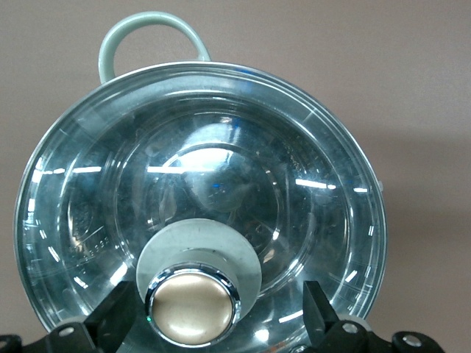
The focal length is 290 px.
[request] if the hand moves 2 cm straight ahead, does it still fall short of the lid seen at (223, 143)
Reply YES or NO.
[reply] YES.
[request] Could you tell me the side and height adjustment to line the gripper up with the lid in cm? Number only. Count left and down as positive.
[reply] 0, -8
